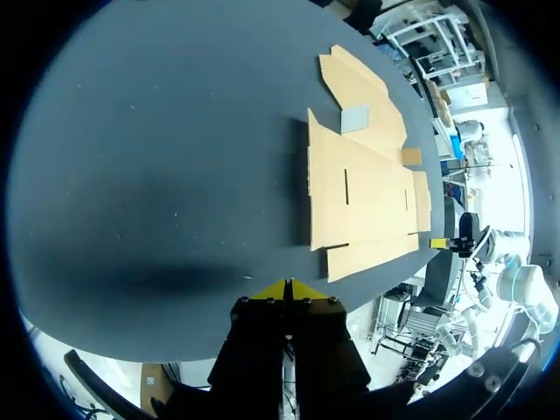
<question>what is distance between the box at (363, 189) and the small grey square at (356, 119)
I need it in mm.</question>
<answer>Approximately 95 mm.</answer>
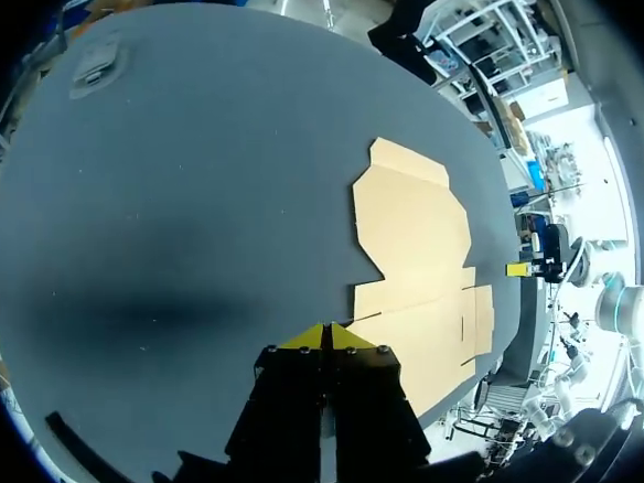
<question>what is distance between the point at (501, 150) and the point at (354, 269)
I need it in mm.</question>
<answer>Approximately 1395 mm.</answer>
